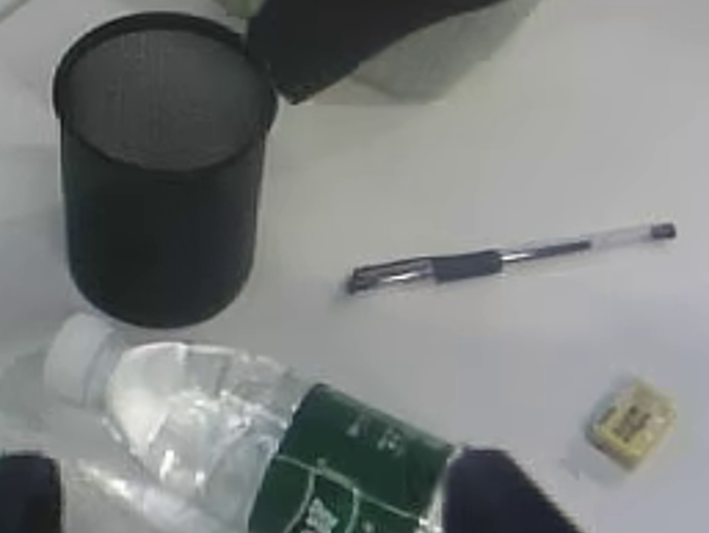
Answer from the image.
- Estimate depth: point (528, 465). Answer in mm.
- 544 millimeters
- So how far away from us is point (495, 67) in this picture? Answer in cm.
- 66.9 centimeters
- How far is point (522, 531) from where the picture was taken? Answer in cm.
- 10.2 centimeters
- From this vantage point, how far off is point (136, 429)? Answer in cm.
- 49.6 centimeters
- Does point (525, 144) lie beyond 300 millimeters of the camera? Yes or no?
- yes
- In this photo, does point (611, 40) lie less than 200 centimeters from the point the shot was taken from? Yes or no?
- yes
